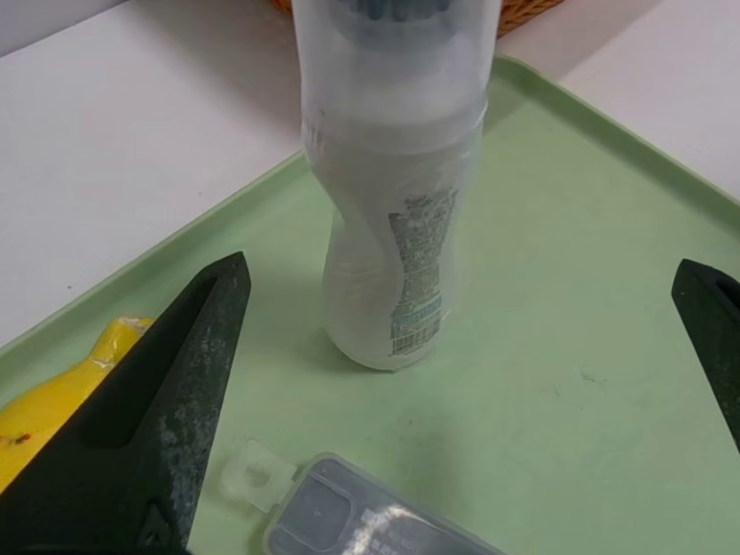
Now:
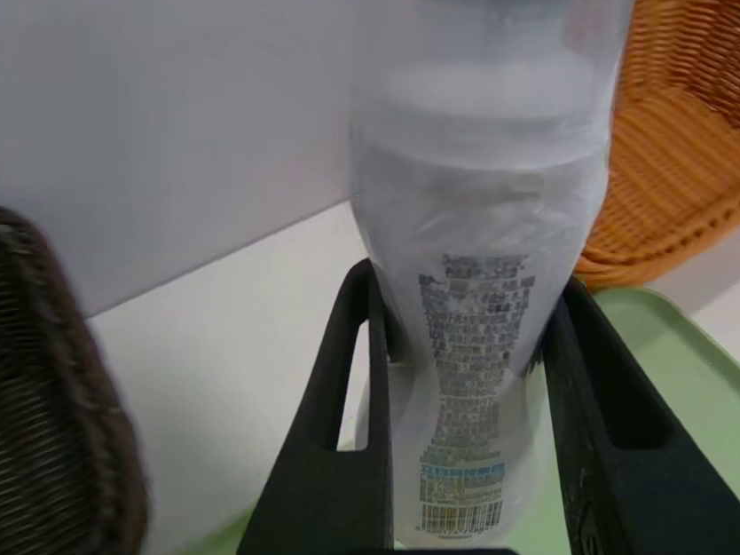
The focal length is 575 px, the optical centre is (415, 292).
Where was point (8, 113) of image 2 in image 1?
out of view
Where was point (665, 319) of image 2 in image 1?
[524, 90]
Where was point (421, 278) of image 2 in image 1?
moved
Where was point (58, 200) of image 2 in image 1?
out of view
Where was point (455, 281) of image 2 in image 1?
moved
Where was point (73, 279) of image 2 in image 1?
out of view
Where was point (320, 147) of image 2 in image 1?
out of view
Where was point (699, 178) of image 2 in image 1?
out of view
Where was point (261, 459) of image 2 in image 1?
out of view
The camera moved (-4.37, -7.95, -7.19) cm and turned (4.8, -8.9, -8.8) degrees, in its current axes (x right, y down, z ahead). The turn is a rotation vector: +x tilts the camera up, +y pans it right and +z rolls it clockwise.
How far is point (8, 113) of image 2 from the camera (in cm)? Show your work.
Match in image 1: out of view, so can't triangulate
Depth ≈ 25.4 cm
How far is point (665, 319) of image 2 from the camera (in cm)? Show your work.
Match in image 1: (524, 90)
Lens distortion: small
With the camera's turn undone = (524, 90) rotated by (-4.8, 8.9, 8.8) degrees = (643, 161)
Disparity in y = 161 - 319 = -158 px
Pixels from centre = 161 - 292 = -131 px
Depth = (focal length × move down - pixels from centre × move ahead) / disparity = (575 × (-7.95) - (-131) × (-7.19)) / (-158) = (-4571.25 - 941.89) / (-158) = -5513.14 / (-158) = 34.9 cm
